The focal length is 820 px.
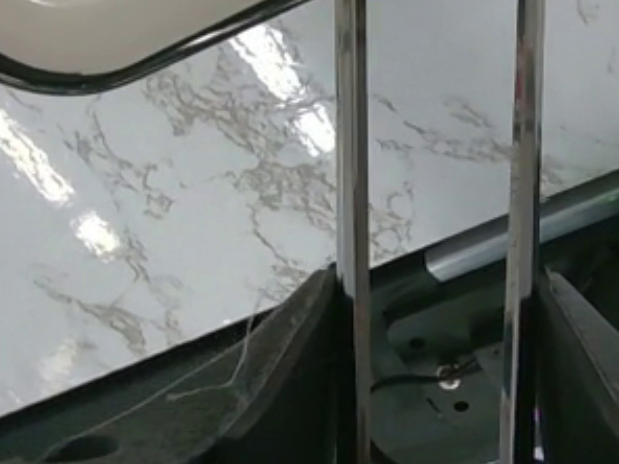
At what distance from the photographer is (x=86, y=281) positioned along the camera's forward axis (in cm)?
33.4

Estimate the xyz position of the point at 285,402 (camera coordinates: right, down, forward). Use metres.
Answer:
(-0.002, 0.018, 0.092)

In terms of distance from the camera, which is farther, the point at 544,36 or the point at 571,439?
the point at 544,36

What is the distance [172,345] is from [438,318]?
0.362ft

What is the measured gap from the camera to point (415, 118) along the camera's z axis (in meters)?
0.27

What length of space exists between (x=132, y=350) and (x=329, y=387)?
24.5 centimetres

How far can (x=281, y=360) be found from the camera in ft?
0.33

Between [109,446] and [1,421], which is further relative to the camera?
[1,421]

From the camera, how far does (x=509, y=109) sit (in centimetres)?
26.6

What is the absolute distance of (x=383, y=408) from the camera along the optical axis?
0.33 meters

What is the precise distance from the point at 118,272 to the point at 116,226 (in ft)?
0.07

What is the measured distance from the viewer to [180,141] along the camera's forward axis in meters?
0.29

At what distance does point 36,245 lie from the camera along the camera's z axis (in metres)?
0.33

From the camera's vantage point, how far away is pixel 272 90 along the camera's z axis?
0.27 m

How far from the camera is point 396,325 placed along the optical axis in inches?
12.69

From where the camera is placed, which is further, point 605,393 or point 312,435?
point 312,435

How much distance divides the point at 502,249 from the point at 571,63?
80 millimetres

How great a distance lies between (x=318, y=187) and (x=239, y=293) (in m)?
0.06

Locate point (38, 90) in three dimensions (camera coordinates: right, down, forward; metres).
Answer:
(-0.081, -0.044, 0.263)

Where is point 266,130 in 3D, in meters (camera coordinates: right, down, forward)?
(-0.014, -0.035, 0.283)

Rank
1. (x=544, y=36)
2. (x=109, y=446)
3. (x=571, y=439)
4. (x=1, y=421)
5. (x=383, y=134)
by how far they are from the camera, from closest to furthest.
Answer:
(x=109, y=446)
(x=571, y=439)
(x=544, y=36)
(x=383, y=134)
(x=1, y=421)

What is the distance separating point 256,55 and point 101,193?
82 millimetres

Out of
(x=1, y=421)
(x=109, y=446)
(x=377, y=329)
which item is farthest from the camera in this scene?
(x=1, y=421)
